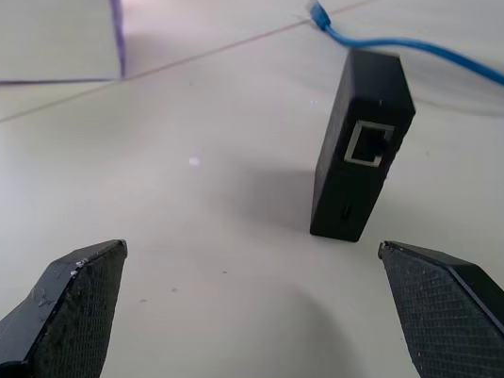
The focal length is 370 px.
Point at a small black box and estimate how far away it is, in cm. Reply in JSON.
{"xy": [373, 108], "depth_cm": 11.8}
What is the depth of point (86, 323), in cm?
7.3
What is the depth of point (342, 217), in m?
0.142
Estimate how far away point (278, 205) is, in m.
0.162
